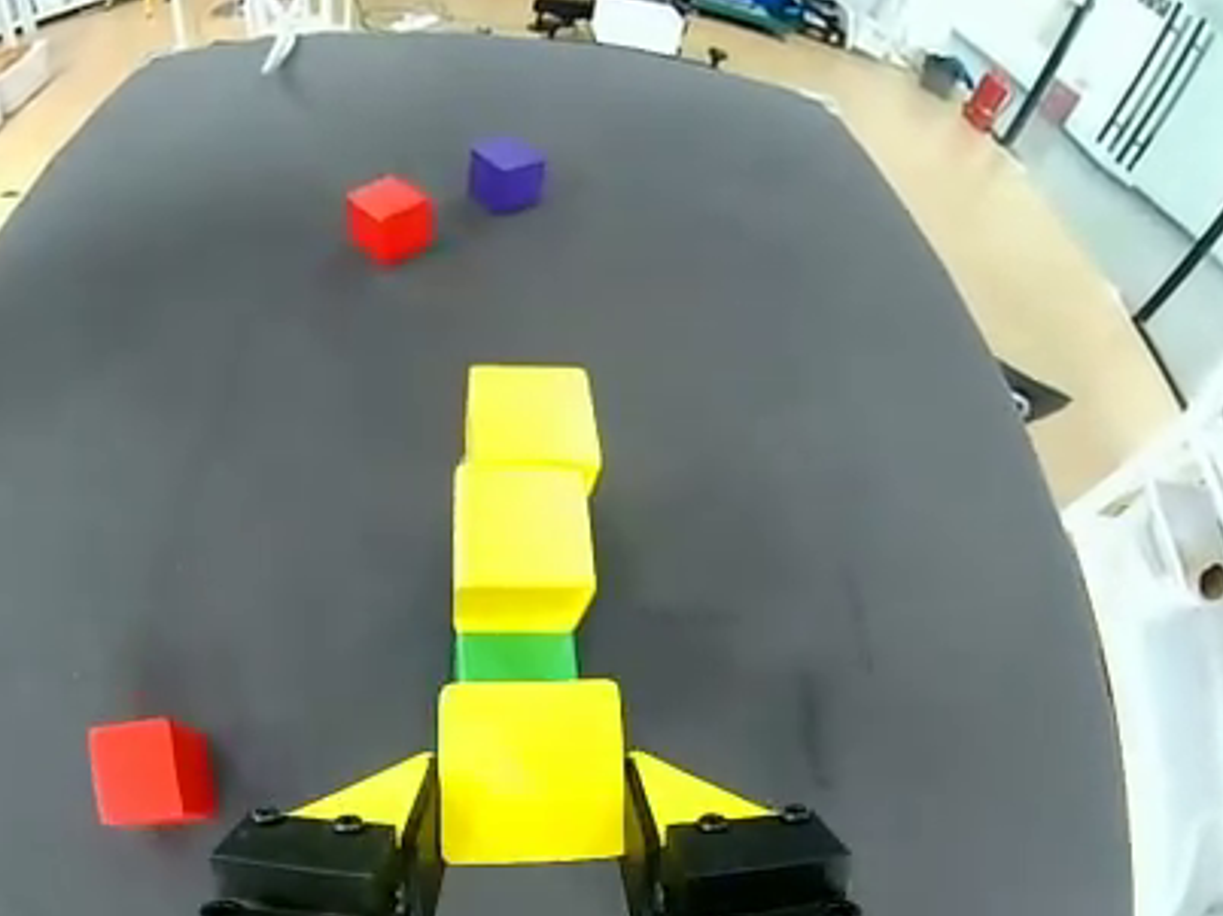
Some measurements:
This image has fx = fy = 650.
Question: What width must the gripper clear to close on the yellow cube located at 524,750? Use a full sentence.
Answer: For the yellow cube located at 524,750, the width is 3.2 cm.

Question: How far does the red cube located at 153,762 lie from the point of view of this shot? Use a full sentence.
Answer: The red cube located at 153,762 appears at a camera distance of 15.1 cm.

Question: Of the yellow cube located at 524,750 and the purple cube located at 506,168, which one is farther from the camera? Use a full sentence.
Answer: Of the pair the purple cube located at 506,168 and the yellow cube located at 524,750, the one farther out is the purple cube.

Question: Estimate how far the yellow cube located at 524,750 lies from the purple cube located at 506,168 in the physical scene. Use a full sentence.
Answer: Measured in 3D, the distance from the purple cube located at 506,168 to the yellow cube located at 524,750 is 30.1 cm.

